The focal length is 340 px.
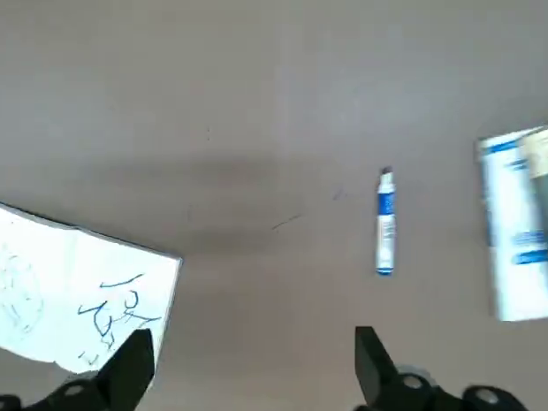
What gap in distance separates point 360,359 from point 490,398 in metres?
0.050

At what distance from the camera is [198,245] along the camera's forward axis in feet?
1.516

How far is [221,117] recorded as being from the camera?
16.86 inches

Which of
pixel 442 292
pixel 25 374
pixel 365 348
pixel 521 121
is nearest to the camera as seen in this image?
pixel 365 348

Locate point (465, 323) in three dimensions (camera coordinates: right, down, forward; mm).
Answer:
(258, 158, 454)

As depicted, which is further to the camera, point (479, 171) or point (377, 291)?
point (377, 291)

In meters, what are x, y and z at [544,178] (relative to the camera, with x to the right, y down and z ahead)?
(0.311, -0.031, 0.388)

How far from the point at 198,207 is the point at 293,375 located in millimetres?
276

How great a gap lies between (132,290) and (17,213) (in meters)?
0.187

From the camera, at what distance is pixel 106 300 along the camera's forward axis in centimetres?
47.7

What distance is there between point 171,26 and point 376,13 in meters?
0.242

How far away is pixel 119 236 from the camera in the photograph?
469mm

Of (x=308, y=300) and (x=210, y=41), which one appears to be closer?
(x=210, y=41)

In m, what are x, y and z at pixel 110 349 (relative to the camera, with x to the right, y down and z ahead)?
(-0.236, 0.209, 0.491)

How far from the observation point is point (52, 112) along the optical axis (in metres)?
0.443

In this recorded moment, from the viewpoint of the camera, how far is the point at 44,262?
470 millimetres

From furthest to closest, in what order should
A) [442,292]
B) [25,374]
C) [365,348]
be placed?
1. [25,374]
2. [442,292]
3. [365,348]

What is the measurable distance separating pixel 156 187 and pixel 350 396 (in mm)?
401

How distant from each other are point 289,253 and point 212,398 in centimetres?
25.6

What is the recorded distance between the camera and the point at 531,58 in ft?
1.279

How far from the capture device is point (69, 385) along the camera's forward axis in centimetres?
9.6

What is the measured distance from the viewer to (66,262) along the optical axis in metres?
0.468

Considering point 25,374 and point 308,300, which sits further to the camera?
point 25,374
